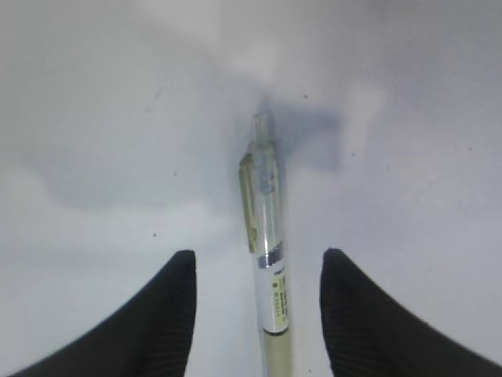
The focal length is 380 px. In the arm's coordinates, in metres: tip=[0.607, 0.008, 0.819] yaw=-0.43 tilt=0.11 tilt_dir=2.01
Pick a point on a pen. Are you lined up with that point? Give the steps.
Pen: pixel (259, 166)
Spot straight below the gripper: (264, 229)
Gap right in the picture ≈ -0.003 m
Gap up in the picture ≈ 0.026 m
Picture right, in the arm's axes = (cos(yaw), sin(yaw)) = (cos(-0.43), sin(-0.43)) = (0.909, -0.417)
Picture up, in the arm's axes = (-sin(yaw), cos(yaw)) = (0.417, 0.909)
Move = gap right · picture right + gap up · picture up = -0.003 · (0.909, -0.417) + 0.026 · (0.417, 0.909) = (0.008, 0.025) m
Target = tip + move = (0.607, 0.008) + (0.008, 0.025) = (0.615, 0.033) m
Length of the move = √(0.008² + 0.025²) = 0.026 m
Lined up (within 0.02 m)? 0.026 ≥ 0.02, so no
